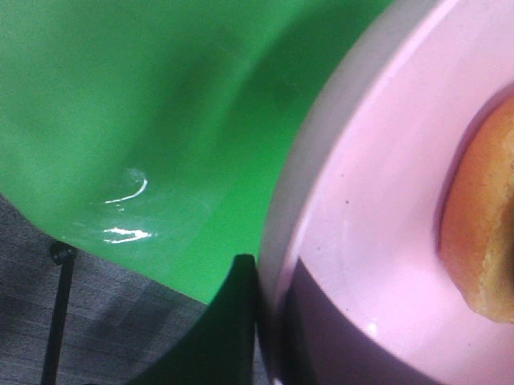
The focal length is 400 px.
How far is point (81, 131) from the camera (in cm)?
16.7
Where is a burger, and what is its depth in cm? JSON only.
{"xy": [486, 233], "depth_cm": 14.1}
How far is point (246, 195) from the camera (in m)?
0.217
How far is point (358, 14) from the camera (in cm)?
20.5
